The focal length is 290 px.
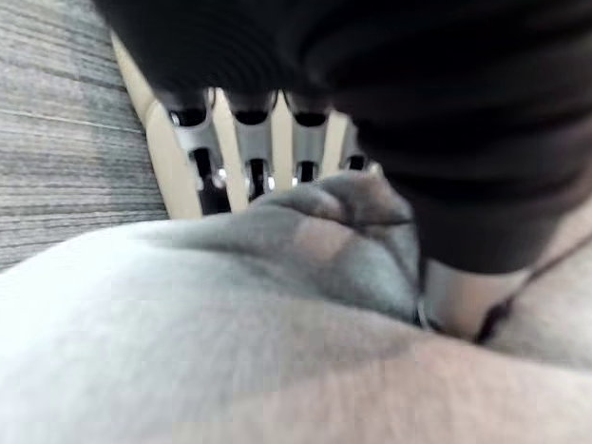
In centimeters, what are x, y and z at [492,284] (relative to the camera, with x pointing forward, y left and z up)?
(6.2, -4.3, -1.4)

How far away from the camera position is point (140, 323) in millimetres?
71

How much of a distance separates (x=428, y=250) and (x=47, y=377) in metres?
0.088

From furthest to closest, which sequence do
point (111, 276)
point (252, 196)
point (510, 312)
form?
point (252, 196) → point (111, 276) → point (510, 312)

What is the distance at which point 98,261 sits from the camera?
9.3 centimetres

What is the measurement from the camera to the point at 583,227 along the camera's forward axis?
7.0 centimetres

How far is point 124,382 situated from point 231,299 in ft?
0.087

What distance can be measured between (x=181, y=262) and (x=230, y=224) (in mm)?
26

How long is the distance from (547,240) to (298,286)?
5.3 centimetres

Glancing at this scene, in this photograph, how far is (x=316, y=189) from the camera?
0.110m

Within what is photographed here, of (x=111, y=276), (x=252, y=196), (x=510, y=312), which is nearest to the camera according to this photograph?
(x=510, y=312)

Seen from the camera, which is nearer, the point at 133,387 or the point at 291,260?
the point at 133,387

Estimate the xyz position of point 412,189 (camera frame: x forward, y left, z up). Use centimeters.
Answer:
(5.3, -2.2, 0.6)

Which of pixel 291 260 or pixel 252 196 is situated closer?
pixel 291 260

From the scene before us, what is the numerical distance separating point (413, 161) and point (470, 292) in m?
0.036

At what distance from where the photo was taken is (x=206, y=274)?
7.6 centimetres

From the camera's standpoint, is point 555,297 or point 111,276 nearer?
point 555,297

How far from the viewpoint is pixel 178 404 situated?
2.23 inches

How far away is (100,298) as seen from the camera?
0.079 m

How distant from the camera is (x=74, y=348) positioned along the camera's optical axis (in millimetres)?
65

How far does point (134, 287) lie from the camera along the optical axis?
8.1 centimetres

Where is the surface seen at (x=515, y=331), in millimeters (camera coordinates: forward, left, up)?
(62, -49, -24)

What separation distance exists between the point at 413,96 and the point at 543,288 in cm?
5.4
